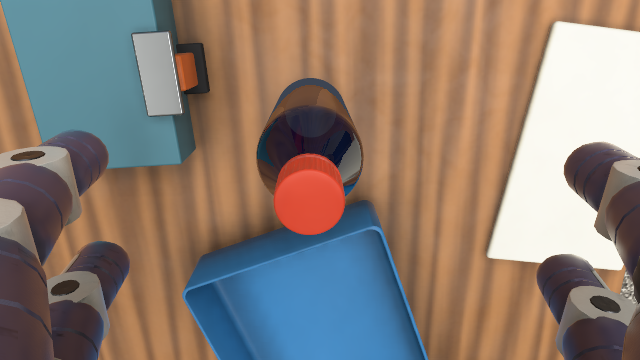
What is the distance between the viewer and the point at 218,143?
1.205 ft

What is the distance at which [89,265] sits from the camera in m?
0.191

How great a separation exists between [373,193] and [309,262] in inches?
3.70

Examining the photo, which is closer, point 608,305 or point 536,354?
point 608,305

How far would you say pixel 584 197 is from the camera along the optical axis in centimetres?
17.1

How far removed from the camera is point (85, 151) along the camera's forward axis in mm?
174

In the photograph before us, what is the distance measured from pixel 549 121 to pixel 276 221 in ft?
0.853

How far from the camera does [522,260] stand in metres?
0.405

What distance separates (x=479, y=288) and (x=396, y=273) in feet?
0.430

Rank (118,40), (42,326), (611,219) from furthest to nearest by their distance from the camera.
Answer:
(118,40) > (611,219) > (42,326)

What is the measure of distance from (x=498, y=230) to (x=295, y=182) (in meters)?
0.293

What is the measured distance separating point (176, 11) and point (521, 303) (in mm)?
432

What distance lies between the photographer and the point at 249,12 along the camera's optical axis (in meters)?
0.331

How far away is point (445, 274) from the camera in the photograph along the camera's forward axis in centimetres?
41.8

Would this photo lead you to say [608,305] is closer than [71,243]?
Yes

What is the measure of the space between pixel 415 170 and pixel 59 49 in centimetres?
30.0

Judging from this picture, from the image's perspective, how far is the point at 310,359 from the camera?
44.8 centimetres

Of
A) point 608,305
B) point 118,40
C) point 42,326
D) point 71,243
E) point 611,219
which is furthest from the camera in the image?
point 71,243

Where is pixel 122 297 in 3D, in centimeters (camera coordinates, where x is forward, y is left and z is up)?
(42.0, 20.2, -12.0)

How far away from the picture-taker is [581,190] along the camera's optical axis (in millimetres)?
172

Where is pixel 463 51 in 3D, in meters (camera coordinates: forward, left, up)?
(0.344, -0.120, 0.107)

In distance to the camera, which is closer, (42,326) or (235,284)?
(42,326)

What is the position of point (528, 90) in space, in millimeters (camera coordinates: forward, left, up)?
(356, -180, 77)
